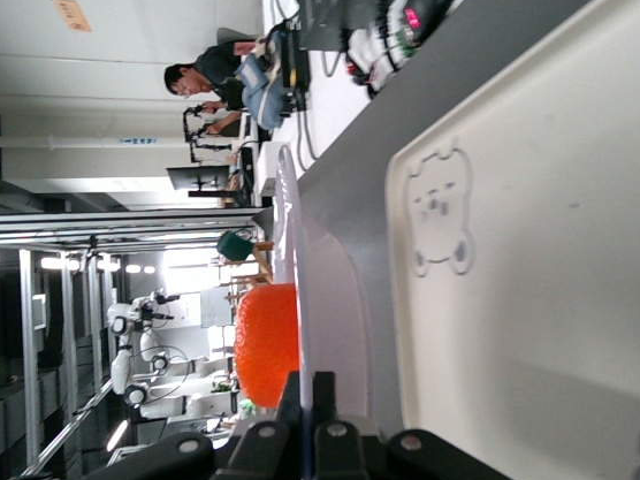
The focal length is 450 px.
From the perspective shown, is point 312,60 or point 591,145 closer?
point 591,145

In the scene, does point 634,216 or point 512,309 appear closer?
point 634,216

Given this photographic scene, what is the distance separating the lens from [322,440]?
0.113 metres

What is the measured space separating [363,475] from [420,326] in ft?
0.988

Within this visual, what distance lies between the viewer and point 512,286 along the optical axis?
10.06 inches

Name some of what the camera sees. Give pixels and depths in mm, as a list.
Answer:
- orange [266, 342]: 203 mm
- plate [332, 297]: 176 mm
- tray [560, 258]: 221 mm

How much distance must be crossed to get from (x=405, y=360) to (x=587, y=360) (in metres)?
0.211

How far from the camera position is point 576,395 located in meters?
0.210

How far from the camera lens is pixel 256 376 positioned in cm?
20.2

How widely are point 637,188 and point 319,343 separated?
14.5 centimetres

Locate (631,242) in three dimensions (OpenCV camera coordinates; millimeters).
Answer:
(131, 1, 182)

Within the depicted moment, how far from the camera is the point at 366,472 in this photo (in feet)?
0.313

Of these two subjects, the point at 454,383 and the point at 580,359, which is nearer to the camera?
the point at 580,359

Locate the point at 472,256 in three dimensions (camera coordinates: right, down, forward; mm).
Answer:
(103, 11, 297)

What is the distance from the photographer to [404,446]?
0.108 meters

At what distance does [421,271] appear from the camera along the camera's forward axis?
0.375 metres

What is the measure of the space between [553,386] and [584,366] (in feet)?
0.084

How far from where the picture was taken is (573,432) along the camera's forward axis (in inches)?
8.33
